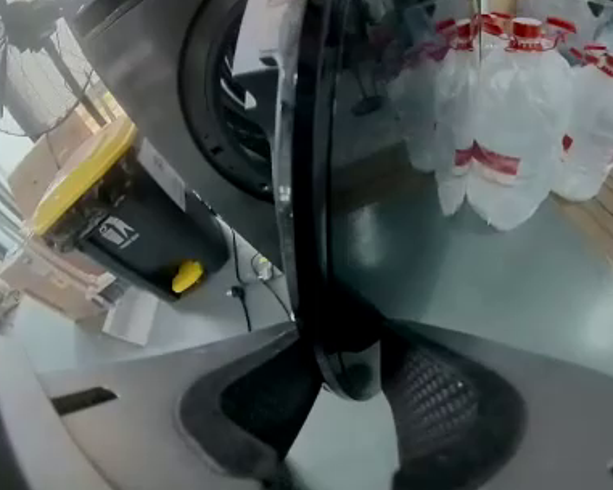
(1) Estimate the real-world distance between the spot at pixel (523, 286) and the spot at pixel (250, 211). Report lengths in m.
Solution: 0.748 metres
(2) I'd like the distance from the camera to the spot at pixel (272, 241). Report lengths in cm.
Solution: 62.6 centimetres
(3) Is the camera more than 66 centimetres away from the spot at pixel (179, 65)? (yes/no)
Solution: no
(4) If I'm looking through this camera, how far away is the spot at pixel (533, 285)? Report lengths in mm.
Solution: 510 millimetres
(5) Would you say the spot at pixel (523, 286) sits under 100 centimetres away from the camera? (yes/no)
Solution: yes
